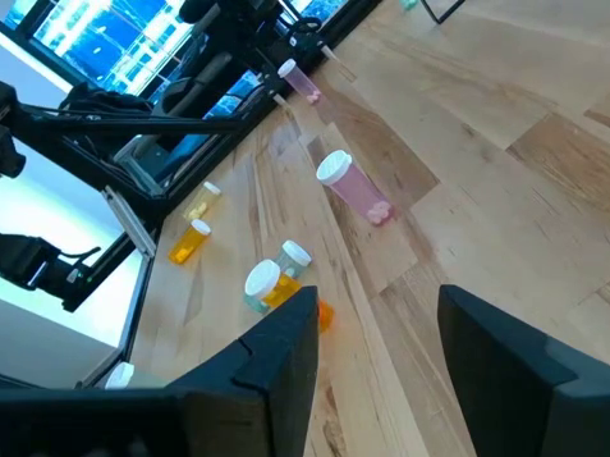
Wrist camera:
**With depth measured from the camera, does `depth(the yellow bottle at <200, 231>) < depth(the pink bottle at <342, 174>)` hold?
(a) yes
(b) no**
(b)

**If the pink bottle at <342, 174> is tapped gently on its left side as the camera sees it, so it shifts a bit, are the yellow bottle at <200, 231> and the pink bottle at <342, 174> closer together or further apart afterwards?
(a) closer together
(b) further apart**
(b)

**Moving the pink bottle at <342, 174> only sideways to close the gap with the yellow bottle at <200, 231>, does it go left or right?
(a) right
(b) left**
(b)

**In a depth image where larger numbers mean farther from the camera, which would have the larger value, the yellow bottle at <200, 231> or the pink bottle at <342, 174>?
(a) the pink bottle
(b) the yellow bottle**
(b)

